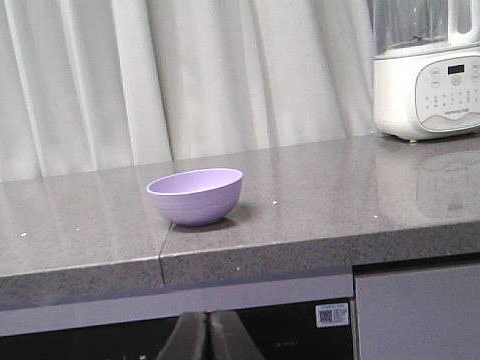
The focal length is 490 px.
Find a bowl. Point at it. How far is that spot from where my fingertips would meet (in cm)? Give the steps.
Where the fingertips would meet: at (209, 347), depth ~ 12.0 cm
Bowl: at (195, 197), depth ~ 61.9 cm
Ahead = object depth - fingertip depth = 61.9 - 12.0 = 49.9 cm
Right of the fingertips ~ -1.7 cm
Down from the fingertips ~ -6.3 cm
Distance = sqrt(ahead**2 + right**2 + down**2) = sqrt(49.9**2 + (-1.7)**2 + (-6.3)**2) = 50.3 cm
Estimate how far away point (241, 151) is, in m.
1.188
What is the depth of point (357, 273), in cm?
59.9
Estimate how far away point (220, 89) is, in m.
1.146
